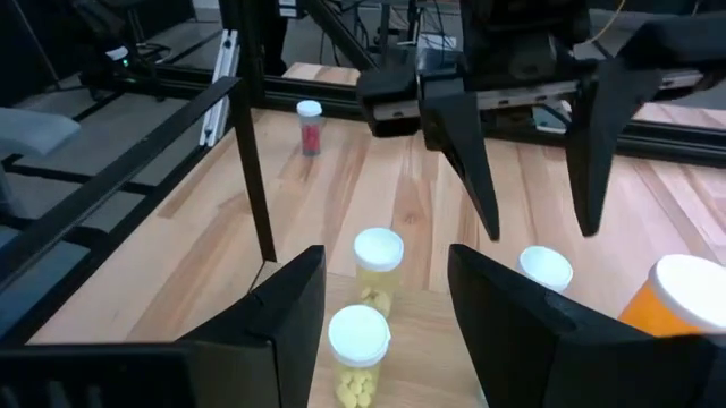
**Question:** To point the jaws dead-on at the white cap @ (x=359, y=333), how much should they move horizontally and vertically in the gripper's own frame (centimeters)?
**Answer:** 1.1 centimetres left / 5.2 centimetres down

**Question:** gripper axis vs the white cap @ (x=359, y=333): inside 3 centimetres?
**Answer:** no

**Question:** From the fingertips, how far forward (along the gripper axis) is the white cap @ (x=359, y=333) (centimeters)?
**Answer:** 3.1 centimetres

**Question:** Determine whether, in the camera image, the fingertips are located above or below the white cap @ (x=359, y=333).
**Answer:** above

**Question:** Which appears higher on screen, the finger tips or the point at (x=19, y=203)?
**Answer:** the point at (x=19, y=203)

